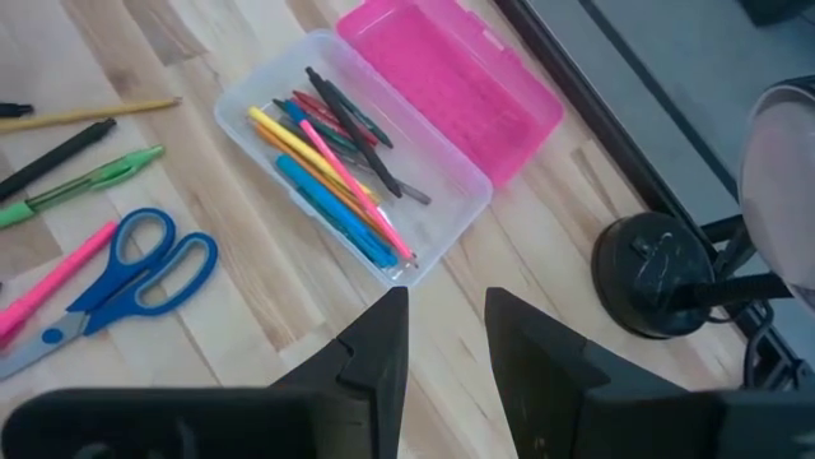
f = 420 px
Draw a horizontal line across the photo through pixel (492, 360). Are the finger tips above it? yes
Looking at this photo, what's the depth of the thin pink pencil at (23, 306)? approximately 27.8 centimeters
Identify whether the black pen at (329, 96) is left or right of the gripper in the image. left
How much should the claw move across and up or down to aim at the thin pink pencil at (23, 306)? 27.2 centimeters left, 8.9 centimeters down
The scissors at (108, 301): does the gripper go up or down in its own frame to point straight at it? down
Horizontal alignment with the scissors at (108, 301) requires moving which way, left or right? left
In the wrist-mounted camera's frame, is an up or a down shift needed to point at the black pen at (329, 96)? up
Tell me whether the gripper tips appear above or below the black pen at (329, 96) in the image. below
